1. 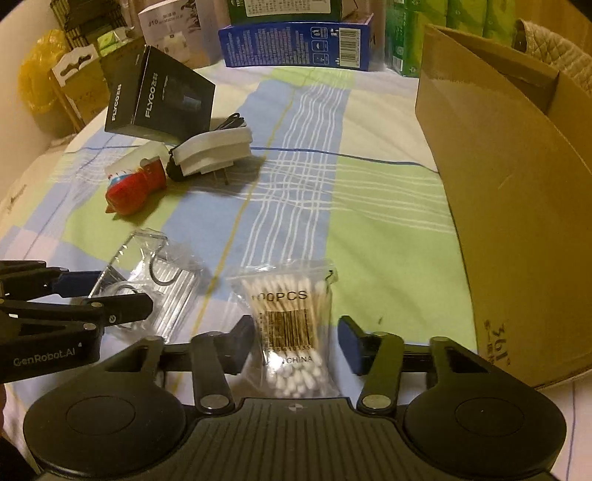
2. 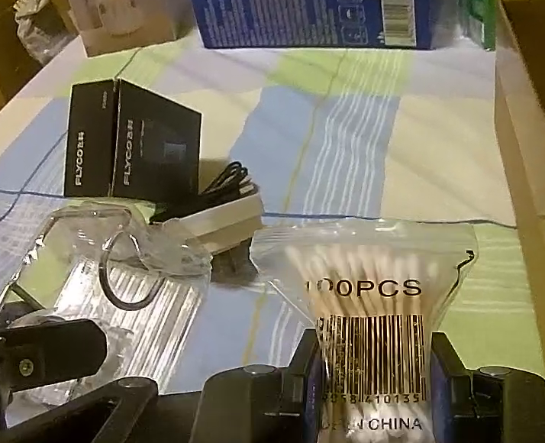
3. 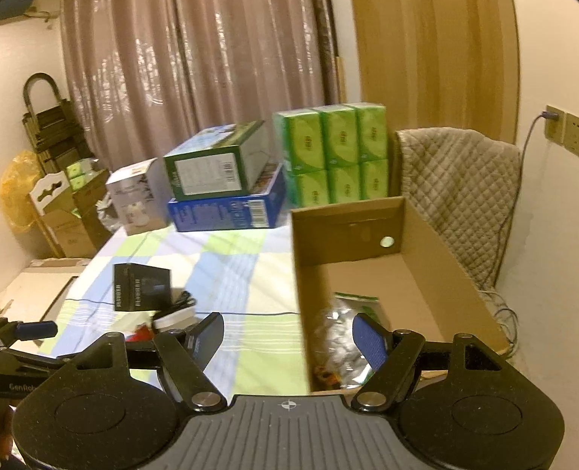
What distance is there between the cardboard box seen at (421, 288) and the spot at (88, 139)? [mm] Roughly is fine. 2300 mm.
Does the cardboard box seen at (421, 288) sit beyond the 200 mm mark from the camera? Yes.
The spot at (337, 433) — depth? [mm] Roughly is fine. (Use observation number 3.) 45 mm.
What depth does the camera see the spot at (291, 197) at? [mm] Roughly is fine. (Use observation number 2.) 459 mm.
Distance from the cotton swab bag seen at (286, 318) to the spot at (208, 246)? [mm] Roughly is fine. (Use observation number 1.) 109 mm.
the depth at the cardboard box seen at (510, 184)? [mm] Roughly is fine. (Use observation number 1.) 115 mm.
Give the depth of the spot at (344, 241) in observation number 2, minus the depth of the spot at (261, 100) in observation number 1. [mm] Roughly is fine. -185 mm.
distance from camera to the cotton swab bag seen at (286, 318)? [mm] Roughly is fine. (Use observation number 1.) 137 mm.
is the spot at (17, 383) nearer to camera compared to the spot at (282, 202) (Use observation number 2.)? Yes.
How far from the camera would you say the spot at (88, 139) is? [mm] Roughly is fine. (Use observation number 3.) 1669 mm.
